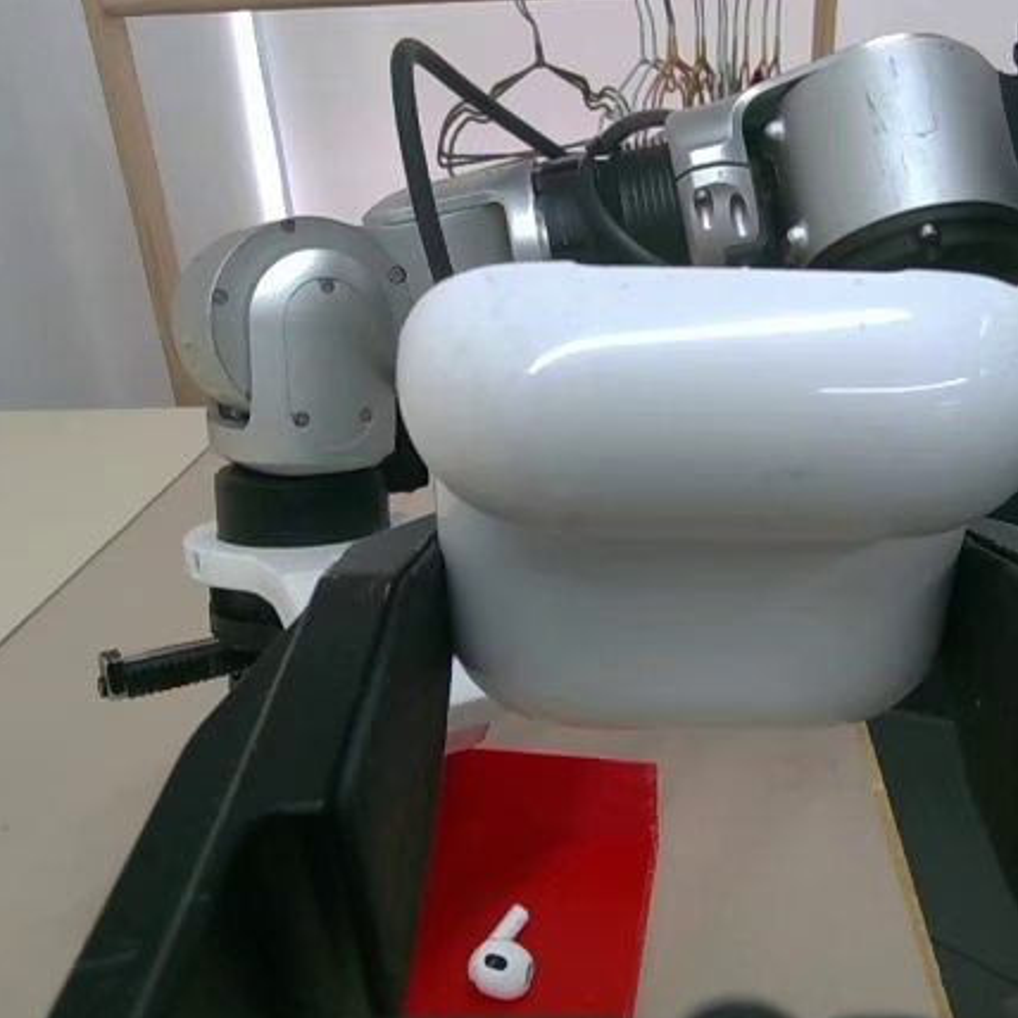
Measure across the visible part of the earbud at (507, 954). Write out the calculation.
Real size: about 1.5 cm
Endpoints: (488, 938), (531, 975)
Apparent size = sqrt((531 - 488)^2 + (975 - 938)^2) = 57 px
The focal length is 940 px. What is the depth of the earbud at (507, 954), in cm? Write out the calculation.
Depth = focal length * real size / apparent size = 940 * 1.5 / 57 = 24.7 cm
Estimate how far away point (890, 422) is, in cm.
7.1
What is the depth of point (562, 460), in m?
0.073
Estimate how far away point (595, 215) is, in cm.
27.3
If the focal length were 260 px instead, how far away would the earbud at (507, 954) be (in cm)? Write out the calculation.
Depth = focal length * real size / apparent size = 260 * 1.5 / 57 = 6.8 cm
